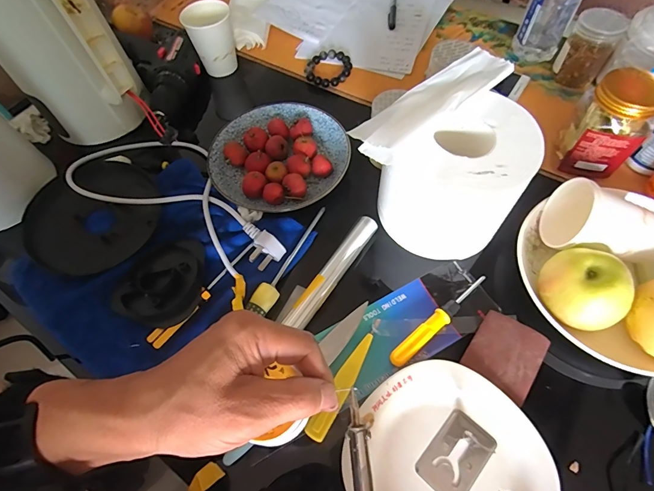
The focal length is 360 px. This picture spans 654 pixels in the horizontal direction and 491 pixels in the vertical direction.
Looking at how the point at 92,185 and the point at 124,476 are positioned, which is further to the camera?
the point at 124,476

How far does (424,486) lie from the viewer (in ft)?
1.016

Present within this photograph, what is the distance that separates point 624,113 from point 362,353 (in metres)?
0.368

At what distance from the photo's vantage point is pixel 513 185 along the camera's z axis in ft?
1.038

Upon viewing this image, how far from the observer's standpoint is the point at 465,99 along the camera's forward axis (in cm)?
35.2

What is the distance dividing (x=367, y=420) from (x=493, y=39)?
60.0 cm

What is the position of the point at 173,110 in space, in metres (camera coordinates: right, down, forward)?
(-0.222, -0.195, 0.528)

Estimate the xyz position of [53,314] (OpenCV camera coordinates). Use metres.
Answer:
(-0.296, 0.075, 0.391)

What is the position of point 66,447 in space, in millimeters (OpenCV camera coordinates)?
(-142, 110, 197)

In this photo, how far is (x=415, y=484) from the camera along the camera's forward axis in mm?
310

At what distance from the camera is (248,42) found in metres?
0.604

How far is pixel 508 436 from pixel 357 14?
0.661m

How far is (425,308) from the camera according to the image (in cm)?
39.1

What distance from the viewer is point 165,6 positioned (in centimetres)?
66.7

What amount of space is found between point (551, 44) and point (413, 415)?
1.829 ft

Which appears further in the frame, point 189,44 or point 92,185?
point 189,44

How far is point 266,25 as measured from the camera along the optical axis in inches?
24.42

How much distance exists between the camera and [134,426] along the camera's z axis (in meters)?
0.194

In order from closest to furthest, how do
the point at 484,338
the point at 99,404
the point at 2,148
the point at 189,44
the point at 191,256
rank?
the point at 99,404
the point at 484,338
the point at 191,256
the point at 2,148
the point at 189,44

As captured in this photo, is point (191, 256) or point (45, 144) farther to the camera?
point (45, 144)

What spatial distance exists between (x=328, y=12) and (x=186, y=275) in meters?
0.524

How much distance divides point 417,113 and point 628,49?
29.2 centimetres

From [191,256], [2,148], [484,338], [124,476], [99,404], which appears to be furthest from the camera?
[124,476]
